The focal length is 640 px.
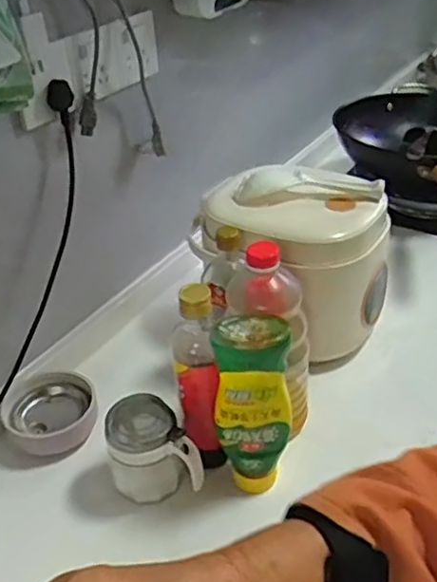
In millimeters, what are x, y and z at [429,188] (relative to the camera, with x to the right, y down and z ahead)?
(381, -185, 1162)

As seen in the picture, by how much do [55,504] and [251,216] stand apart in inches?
17.64

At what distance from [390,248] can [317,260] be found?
41.9cm

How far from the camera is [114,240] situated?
1062 millimetres

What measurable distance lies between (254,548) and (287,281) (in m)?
0.457

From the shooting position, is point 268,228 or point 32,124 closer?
point 32,124

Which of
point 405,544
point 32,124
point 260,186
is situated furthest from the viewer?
point 260,186

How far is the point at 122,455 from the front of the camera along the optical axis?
69.9cm

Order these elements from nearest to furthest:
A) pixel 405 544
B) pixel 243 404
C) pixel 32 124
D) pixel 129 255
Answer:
1. pixel 405 544
2. pixel 243 404
3. pixel 32 124
4. pixel 129 255

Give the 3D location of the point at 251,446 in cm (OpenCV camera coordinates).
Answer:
(3.6, 17.1, 70.6)

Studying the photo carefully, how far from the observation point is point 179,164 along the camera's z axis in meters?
0.975

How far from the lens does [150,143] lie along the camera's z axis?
945 mm

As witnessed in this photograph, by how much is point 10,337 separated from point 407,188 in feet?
2.424

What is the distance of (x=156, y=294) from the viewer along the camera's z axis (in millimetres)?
1058

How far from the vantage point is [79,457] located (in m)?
0.790

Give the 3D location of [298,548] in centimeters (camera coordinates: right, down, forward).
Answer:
(3.8, 12.2, 30.7)

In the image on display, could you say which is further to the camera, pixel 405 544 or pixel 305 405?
pixel 305 405

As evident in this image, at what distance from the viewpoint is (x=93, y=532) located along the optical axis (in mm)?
725

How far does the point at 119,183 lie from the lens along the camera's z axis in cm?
99.9

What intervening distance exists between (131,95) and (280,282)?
359mm

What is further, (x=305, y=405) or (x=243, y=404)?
(x=305, y=405)

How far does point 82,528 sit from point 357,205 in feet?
1.751

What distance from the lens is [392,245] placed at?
3.884ft
